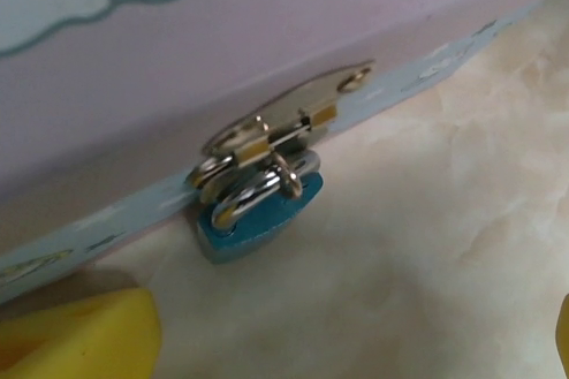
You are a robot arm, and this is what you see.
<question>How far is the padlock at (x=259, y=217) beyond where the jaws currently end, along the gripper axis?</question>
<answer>Something like 0.007 meters.</answer>
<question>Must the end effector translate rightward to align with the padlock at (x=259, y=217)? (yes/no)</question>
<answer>No.</answer>
